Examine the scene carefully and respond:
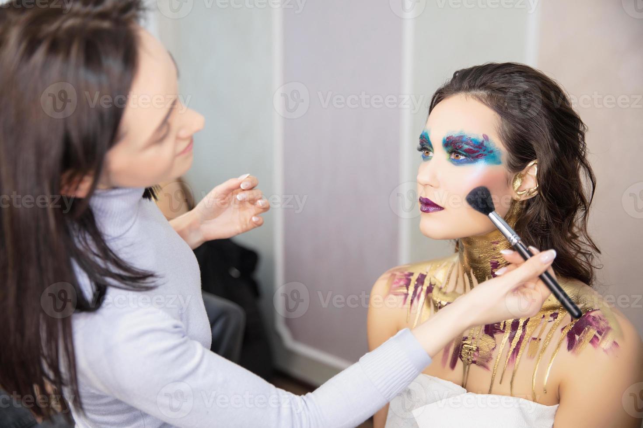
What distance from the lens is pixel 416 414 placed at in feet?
3.43

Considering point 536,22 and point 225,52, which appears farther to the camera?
point 225,52

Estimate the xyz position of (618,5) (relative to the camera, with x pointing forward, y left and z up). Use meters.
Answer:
(1.35, -0.75, 0.53)

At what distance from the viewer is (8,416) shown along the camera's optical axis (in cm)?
148

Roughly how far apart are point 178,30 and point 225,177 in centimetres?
76

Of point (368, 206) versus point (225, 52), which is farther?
point (225, 52)

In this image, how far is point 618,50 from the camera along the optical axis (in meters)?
1.37

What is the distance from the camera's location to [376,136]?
6.42 ft

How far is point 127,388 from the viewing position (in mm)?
700

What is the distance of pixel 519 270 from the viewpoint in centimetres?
71

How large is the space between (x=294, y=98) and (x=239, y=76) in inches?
14.9

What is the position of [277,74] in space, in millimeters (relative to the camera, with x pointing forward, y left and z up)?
(2230, 181, 579)

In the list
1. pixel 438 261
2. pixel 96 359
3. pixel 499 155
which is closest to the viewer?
pixel 96 359

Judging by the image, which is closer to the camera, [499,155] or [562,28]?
[499,155]

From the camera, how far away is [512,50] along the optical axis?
4.83 feet

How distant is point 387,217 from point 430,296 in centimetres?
85

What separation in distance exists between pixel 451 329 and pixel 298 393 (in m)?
1.78

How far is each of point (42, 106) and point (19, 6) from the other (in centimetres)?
16

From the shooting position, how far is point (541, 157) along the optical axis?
101 centimetres

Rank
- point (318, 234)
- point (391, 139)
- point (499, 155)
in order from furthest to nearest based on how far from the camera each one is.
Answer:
1. point (318, 234)
2. point (391, 139)
3. point (499, 155)

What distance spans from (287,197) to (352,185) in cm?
38

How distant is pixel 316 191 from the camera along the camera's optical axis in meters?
2.22

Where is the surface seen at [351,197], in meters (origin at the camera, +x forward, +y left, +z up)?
(2.10, -0.12, 0.06)
